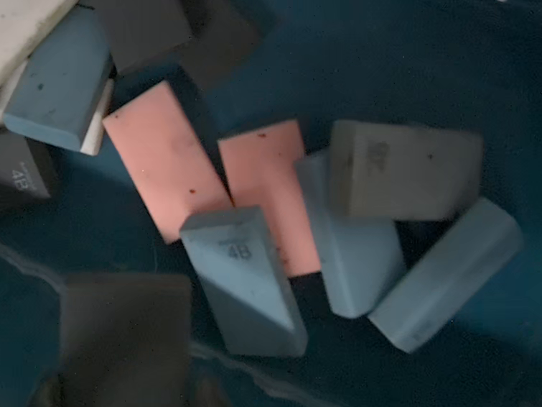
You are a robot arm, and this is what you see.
<question>Which of pixel column 189, row 16 and pixel column 182, row 366 is at the front, depth-wise?
(a) pixel column 189, row 16 (b) pixel column 182, row 366</question>
<answer>b</answer>
<question>Can you estimate how far pixel column 189, row 16 is from pixel column 182, row 366?
(a) 21 centimetres (b) 10 centimetres</question>
<answer>b</answer>
<question>Can you tell if pixel column 234, row 67 is more than 19 centimetres away from the camera?
(a) Yes (b) No</question>
<answer>b</answer>
<question>Figure out whether pixel column 377, row 62 or pixel column 64, row 95 is nearer the camera.
(a) pixel column 64, row 95 (b) pixel column 377, row 62</question>
<answer>a</answer>
